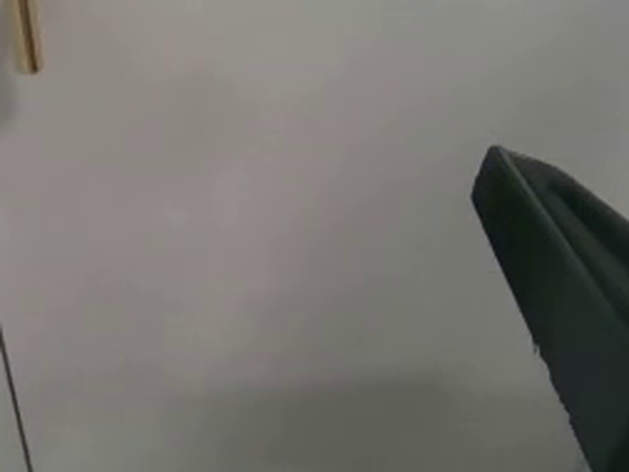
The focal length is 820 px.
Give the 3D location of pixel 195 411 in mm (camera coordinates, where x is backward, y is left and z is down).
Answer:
(-528, 79, 115)

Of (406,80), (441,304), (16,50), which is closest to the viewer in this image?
(16,50)

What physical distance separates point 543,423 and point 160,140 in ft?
1.290

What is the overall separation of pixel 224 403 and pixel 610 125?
0.904ft

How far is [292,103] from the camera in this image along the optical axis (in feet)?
1.190

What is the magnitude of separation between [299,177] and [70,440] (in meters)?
0.261

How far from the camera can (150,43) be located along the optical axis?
322mm

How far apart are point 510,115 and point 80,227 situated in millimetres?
209

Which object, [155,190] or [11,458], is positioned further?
[11,458]

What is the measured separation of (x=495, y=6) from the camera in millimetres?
352

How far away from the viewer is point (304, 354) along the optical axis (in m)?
0.505

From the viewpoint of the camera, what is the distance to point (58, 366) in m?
0.463

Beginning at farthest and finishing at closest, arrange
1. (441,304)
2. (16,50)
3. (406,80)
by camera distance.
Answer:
(441,304)
(406,80)
(16,50)

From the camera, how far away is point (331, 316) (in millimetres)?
483

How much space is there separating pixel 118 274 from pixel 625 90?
10.10 inches

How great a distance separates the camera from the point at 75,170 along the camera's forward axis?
35.9 centimetres

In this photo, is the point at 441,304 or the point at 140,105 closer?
the point at 140,105

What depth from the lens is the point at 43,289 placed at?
0.412m

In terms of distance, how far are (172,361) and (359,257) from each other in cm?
12.9

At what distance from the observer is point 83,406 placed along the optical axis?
498mm

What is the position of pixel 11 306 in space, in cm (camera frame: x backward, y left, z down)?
(-41.5, 16.3, 3.9)

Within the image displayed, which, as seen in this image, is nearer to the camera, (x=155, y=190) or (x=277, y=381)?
(x=155, y=190)

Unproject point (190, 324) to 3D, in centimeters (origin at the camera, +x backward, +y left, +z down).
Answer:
(-46.0, 7.2, 5.1)
